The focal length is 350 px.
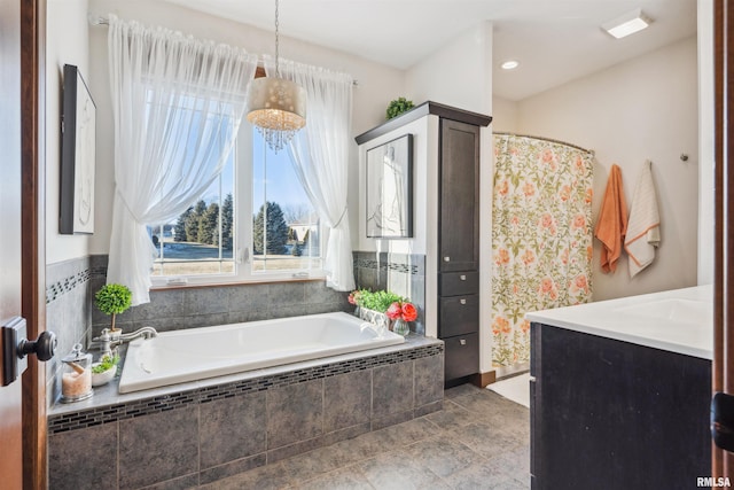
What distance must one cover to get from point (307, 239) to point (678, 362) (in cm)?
273

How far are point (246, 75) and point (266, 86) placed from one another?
0.96m

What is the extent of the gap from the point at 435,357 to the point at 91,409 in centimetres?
191

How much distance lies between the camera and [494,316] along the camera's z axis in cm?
297

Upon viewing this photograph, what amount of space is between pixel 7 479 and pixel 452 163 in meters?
2.67

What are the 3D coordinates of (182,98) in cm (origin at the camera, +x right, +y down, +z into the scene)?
(-134, -107, 257)

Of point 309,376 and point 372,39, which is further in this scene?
point 372,39

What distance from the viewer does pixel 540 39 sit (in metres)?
3.06

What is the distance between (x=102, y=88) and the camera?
246 centimetres

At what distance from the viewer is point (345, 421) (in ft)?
6.86

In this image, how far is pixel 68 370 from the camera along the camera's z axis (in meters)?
1.73

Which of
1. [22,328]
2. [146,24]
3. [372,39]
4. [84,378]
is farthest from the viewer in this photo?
[372,39]

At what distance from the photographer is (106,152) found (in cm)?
247

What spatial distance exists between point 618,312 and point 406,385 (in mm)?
1370

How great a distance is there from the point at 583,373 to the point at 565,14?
2.81 m

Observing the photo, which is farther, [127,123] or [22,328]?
[127,123]

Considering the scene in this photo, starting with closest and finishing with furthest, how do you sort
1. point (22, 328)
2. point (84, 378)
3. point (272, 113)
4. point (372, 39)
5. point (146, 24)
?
point (22, 328) → point (84, 378) → point (272, 113) → point (146, 24) → point (372, 39)

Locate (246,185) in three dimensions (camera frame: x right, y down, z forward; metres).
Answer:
(-1.02, -0.50, 2.97)

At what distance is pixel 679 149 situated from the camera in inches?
117

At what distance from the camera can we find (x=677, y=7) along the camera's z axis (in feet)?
8.48

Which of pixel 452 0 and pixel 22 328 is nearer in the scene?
pixel 22 328

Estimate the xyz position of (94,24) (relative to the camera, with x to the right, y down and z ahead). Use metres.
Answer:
(-1.84, -1.49, 2.38)

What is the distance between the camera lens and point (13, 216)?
2.19 ft
